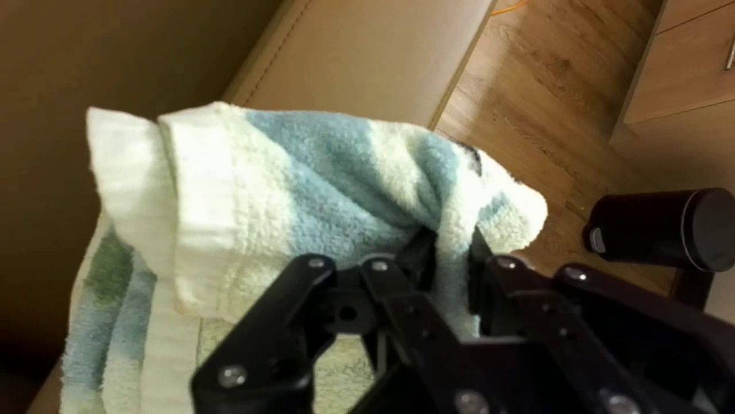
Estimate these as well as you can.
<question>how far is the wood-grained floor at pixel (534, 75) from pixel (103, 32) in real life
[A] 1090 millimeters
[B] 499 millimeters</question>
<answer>[A]</answer>
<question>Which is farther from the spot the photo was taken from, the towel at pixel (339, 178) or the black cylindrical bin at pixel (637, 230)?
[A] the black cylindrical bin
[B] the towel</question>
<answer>[A]</answer>
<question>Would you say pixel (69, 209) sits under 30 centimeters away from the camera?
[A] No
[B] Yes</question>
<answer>[A]</answer>
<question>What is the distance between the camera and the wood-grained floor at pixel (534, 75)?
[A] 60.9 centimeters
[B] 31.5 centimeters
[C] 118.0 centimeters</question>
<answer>[C]</answer>
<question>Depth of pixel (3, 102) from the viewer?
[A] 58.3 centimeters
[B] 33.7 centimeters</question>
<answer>[B]</answer>
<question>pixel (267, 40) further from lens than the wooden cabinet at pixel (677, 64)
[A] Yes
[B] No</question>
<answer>[B]</answer>
